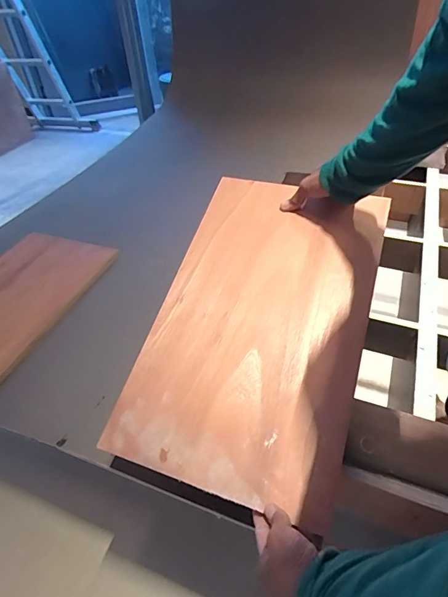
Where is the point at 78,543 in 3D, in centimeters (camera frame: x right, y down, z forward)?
(-33.6, 56.5, 86.8)

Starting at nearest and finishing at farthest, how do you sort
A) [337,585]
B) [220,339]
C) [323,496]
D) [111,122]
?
[337,585] < [323,496] < [220,339] < [111,122]

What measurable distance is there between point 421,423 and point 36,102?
233.8 cm

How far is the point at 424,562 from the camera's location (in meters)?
0.238

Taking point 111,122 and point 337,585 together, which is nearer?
point 337,585

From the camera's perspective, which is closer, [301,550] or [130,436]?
[301,550]

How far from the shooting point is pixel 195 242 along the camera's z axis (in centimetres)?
68.6

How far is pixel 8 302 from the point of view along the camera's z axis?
3.173 ft

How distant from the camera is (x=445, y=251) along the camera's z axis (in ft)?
3.457

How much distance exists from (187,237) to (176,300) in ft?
4.086

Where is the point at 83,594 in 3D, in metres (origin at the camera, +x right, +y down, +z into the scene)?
(-0.301, 0.634, 0.805)

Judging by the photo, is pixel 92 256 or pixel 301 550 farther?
pixel 92 256

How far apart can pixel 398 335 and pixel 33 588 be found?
3.383 ft

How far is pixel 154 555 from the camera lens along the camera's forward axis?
2.728 feet

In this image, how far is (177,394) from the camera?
56.0 cm

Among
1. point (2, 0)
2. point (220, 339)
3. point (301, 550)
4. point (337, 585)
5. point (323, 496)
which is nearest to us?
point (337, 585)

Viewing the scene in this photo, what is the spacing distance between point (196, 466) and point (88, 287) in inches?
25.11

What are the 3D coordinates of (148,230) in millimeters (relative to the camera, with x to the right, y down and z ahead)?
(-320, -289, 1598)

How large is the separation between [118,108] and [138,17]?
2.418 feet

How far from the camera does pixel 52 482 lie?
2.923 feet

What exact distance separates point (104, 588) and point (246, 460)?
57.7 cm

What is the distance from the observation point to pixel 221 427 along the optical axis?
1.723 feet

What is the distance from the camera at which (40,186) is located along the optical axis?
1.962 m
